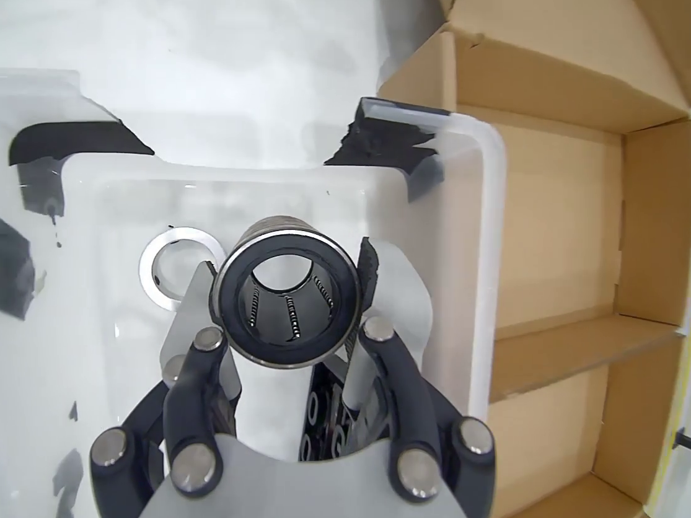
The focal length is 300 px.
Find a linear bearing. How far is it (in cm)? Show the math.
Location: (293, 354)
Edges: (244, 357), (330, 238)
Size in the image = √((330 - 244)² + (357 - 238)²) = 147 px
Physical size ≈ 5.1 cm
Distance = focal length · physical size / size in the image = 300 · 5.1 / 147 = 10.4 cm
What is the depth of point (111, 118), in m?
0.102
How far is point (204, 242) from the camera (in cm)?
18.3
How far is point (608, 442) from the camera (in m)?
0.328
